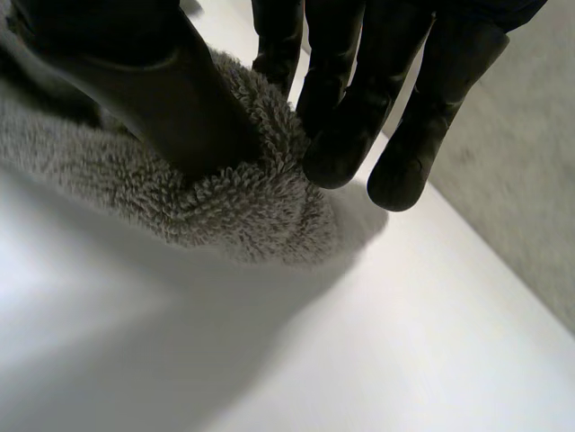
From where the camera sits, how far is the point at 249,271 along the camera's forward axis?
218mm

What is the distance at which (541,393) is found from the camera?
33.6 cm

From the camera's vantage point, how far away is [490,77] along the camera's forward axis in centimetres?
55.6

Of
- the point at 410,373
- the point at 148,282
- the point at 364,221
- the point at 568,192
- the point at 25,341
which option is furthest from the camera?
the point at 568,192

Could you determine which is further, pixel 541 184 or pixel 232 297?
pixel 541 184

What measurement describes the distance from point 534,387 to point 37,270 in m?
0.42

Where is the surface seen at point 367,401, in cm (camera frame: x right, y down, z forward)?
(4.9, 11.0, 20.5)

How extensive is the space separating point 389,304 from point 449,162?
0.42 meters

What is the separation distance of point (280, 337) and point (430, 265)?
0.823 ft

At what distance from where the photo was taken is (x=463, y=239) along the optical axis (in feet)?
1.73

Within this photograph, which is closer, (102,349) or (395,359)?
(102,349)

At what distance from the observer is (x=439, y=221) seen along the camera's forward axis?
1.685 ft

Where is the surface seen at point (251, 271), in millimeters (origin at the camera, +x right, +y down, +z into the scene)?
(-21, 36, 219)

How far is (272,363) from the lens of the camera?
18.5 centimetres

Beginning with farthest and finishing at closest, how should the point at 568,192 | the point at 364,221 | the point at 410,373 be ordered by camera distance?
the point at 568,192 > the point at 364,221 > the point at 410,373

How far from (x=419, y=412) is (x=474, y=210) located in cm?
46.4

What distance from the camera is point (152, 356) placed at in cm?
15.3

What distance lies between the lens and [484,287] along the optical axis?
1.453ft

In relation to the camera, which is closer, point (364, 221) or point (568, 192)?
point (364, 221)

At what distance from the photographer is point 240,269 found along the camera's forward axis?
0.705 ft

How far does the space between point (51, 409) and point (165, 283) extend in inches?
2.68

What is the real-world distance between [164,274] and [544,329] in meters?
0.52

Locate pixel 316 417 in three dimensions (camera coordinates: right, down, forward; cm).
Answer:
(1.7, 10.4, 18.0)
